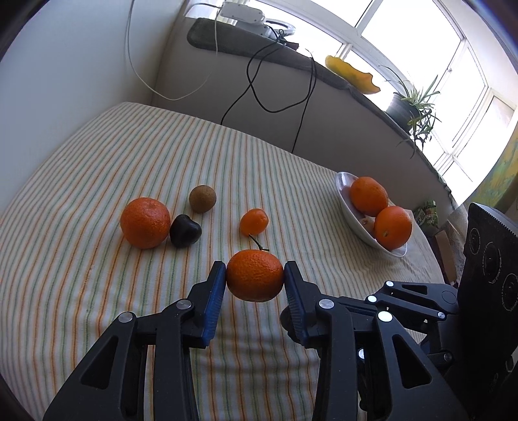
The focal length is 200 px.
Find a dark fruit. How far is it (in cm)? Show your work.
Pixel: (184, 233)
Opposite edges: (174, 245), (193, 220)
Apparent span = sqrt((193 - 174)**2 + (245 - 220)**2) = 31 px
True span ~ 2.4 cm
Distance = focal length * true span / apparent span = 200 * 2.4 / 31 = 15.5 cm
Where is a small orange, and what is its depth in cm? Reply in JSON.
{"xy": [144, 218], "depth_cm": 12.0}
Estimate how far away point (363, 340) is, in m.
0.062
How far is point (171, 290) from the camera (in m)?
0.123
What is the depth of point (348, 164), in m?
0.589
